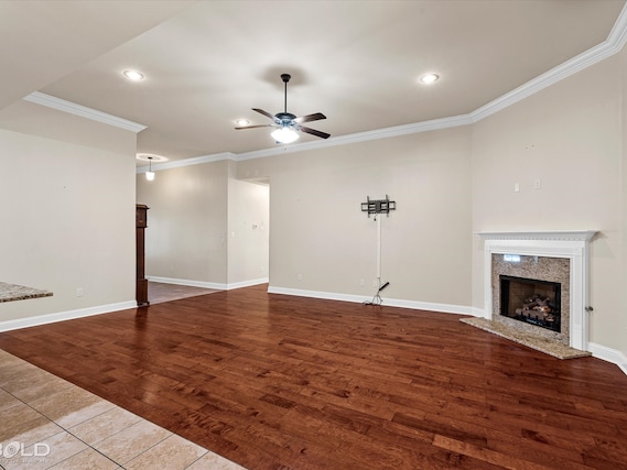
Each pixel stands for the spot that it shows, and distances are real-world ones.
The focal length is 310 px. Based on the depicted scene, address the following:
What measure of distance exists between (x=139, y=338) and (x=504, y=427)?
12.4 ft

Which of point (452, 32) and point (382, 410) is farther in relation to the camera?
point (452, 32)

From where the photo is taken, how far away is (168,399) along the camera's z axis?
2.37m

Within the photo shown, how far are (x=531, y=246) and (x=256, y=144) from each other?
513 cm

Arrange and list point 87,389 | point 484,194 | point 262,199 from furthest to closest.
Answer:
1. point 262,199
2. point 484,194
3. point 87,389

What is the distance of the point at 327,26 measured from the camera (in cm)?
272

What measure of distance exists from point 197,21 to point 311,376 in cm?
323

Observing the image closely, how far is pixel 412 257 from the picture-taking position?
203 inches

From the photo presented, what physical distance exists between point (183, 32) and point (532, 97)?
396 cm

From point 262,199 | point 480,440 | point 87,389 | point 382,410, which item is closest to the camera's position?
point 480,440

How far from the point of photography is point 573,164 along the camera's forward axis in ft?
10.5

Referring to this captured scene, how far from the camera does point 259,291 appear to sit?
22.7ft

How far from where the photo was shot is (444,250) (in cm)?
487

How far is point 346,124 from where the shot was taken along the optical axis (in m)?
5.15

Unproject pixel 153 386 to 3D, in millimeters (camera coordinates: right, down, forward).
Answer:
(-1288, 1232, 2556)

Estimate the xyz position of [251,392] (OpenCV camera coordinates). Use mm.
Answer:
(-478, 1237, 2440)

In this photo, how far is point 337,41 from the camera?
2910mm

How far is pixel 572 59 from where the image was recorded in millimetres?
3090

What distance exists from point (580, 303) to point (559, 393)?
4.18 feet

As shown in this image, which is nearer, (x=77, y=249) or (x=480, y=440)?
(x=480, y=440)

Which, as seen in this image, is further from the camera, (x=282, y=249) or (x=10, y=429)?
(x=282, y=249)

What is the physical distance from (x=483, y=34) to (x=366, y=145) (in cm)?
294

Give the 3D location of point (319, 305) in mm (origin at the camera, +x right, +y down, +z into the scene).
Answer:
(112, 1253, 5466)
